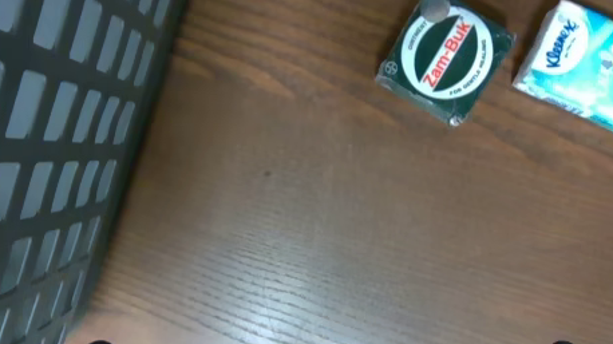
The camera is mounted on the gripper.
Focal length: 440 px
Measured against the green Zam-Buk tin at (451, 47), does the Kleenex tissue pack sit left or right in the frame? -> right
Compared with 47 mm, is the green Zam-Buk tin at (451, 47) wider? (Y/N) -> Y
